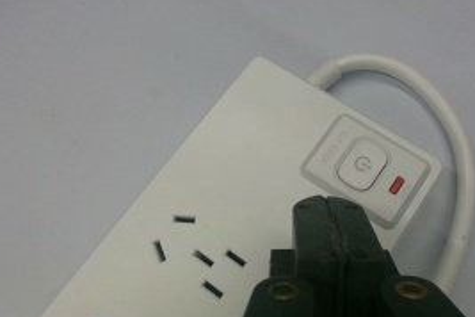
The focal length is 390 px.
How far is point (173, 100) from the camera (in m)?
0.179
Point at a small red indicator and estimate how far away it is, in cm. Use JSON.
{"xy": [397, 184], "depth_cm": 13.4}
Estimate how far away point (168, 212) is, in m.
0.138
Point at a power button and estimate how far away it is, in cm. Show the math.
Pixel: (360, 162)
Edge pixels: (347, 153), (378, 174)
Size in pixels = √((378 - 347)² + (174 - 153)²) = 37 px
True size ≈ 1.3 cm
Distance from the camera = focal length × true size / size in pixels = 390 × 1.3 / 37 = 13.7 cm
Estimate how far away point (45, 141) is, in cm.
17.7
